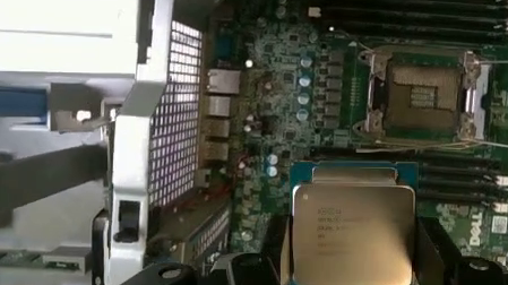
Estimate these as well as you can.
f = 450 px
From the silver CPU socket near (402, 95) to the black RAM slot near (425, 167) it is 5.9cm.
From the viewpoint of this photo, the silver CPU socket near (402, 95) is 34.9cm away.
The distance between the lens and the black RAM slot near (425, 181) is 34.7cm.
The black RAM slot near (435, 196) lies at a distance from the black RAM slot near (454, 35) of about 12.6cm.
